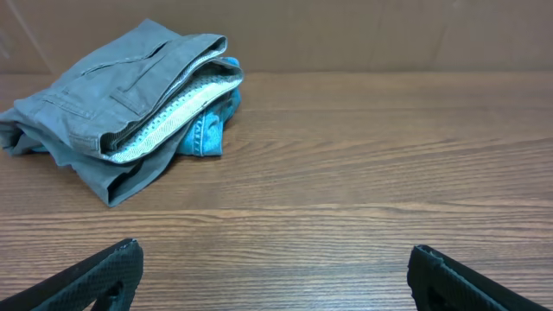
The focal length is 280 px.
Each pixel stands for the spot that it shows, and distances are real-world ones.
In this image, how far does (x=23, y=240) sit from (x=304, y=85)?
0.472 meters

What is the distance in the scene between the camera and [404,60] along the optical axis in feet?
2.010

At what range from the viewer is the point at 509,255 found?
27.1cm

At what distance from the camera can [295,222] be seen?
0.300m

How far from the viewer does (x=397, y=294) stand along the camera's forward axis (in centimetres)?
24.1

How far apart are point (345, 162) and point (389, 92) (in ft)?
0.798

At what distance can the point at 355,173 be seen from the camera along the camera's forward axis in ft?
1.184

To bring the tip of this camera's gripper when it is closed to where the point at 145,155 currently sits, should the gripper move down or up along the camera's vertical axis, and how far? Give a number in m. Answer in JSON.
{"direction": "up", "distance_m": 0.034}

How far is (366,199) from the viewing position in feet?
1.067

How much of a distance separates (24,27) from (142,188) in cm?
46.6

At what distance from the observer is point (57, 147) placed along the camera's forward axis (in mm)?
312

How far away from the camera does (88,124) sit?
0.968 ft

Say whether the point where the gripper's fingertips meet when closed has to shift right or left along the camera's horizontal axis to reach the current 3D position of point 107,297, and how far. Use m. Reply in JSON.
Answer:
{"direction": "left", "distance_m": 0.049}

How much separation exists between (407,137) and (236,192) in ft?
0.887

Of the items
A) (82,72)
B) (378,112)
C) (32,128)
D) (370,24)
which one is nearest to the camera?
(32,128)

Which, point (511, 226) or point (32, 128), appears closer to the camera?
point (511, 226)

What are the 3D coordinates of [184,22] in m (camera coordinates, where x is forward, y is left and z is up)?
(0.534, 0.179, 0.257)

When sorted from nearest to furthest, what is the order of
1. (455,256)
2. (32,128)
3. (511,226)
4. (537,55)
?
1. (455,256)
2. (511,226)
3. (32,128)
4. (537,55)

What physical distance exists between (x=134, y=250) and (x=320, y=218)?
0.236 m

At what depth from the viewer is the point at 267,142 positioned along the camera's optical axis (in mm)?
411

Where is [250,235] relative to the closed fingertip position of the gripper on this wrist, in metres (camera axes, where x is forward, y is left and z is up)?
(0.191, 0.027, -0.047)

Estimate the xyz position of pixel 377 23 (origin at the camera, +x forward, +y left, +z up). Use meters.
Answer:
(0.557, -0.199, 0.265)

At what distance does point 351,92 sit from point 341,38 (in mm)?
125

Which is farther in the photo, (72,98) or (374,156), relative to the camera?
(374,156)

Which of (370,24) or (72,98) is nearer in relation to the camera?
(72,98)

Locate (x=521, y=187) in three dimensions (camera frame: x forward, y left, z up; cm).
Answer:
(34.3, -30.2, -3.9)

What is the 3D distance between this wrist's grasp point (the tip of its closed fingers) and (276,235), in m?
0.197
